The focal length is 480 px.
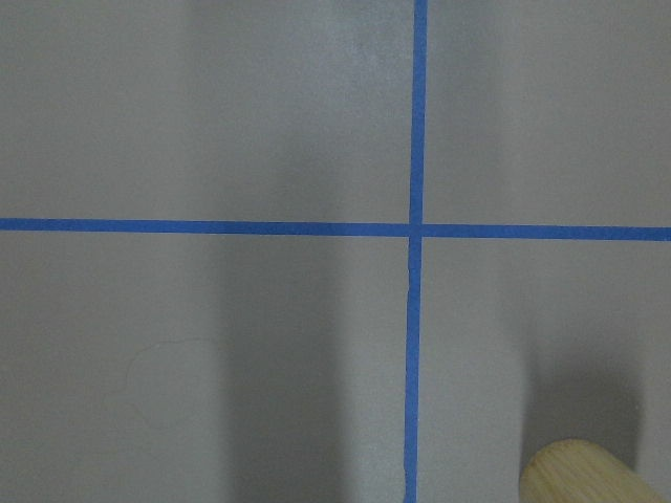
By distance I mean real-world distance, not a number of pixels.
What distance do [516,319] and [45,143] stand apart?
403mm

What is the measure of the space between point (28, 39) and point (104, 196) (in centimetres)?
15.0

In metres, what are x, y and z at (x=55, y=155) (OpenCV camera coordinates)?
(-0.233, -0.078, 0.400)

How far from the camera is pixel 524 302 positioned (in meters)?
0.36

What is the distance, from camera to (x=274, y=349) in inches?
14.95

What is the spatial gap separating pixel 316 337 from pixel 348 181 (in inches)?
4.89

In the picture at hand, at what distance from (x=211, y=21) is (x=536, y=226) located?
0.30 m

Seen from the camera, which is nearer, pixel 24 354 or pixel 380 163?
pixel 380 163

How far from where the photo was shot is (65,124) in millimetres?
399

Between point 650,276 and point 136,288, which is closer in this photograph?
point 650,276

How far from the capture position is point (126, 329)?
0.39 metres

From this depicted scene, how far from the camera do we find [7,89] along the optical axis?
0.41 m

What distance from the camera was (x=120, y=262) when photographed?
1.288 feet

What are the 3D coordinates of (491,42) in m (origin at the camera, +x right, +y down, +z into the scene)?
(0.117, -0.158, 0.368)

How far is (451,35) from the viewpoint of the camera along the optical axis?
37.1 cm

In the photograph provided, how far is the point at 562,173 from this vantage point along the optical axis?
362 mm

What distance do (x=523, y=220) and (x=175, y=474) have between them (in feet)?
1.10

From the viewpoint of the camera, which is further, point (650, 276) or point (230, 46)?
point (230, 46)

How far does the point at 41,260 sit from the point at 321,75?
27.4cm

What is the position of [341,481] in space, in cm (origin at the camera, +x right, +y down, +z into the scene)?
(0.3, 17.8, 37.3)

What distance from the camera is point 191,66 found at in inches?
15.35
